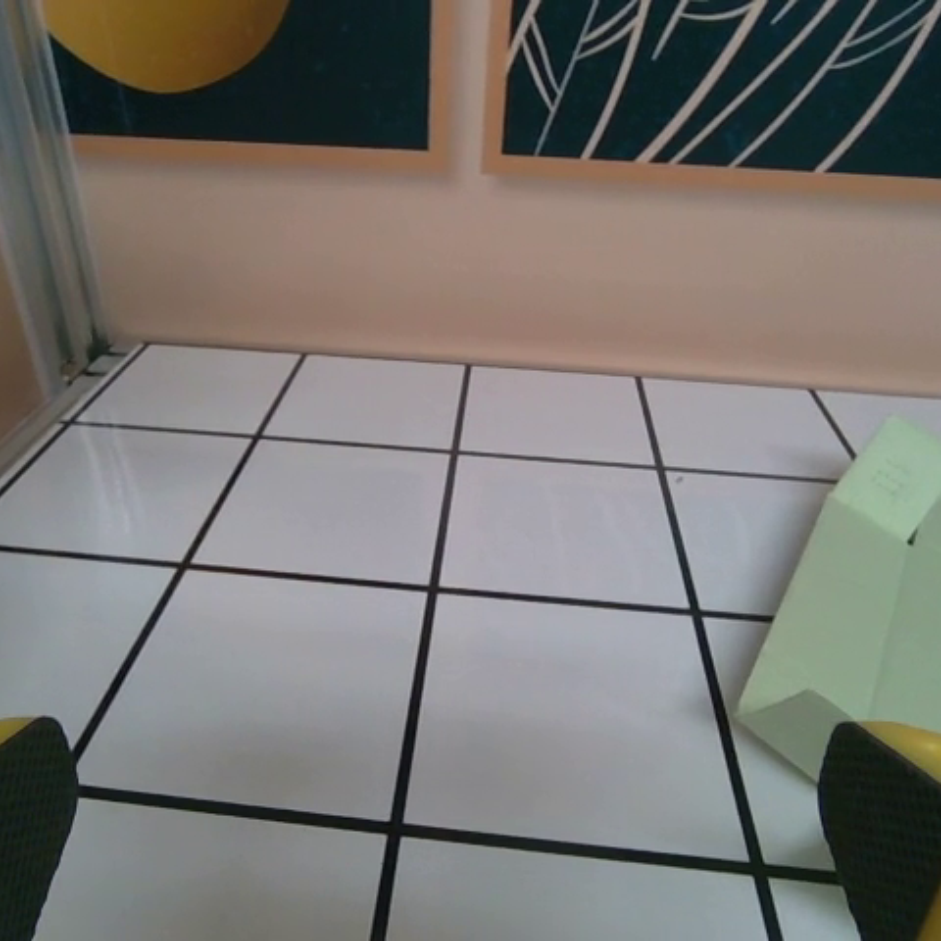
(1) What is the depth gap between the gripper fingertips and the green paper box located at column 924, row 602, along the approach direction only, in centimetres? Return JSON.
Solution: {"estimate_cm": 17.8}
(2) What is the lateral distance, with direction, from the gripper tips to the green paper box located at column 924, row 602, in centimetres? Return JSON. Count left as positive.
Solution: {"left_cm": -18.7}
